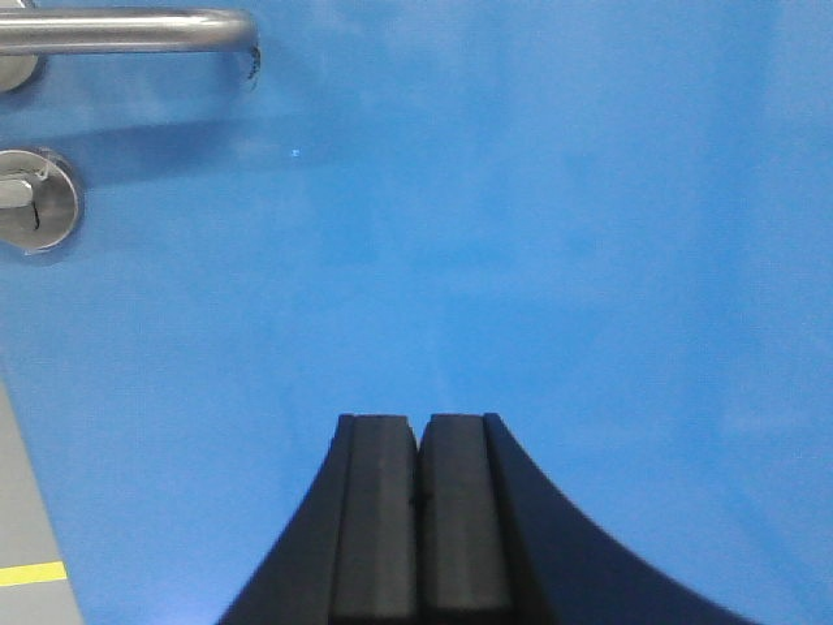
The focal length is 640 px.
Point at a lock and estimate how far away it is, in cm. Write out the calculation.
Position in the image: (39, 185)
Opposite edges: (40, 149), (40, 251)
Apparent size = 251 - 149 = 102 px
Physical size ≈ 5.8 cm
Depth = focal length * physical size / apparent size = 640 * 5.8 / 102 = 36.4 cm
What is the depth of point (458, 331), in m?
0.41
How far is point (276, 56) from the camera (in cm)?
34.8
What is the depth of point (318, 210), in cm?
37.9
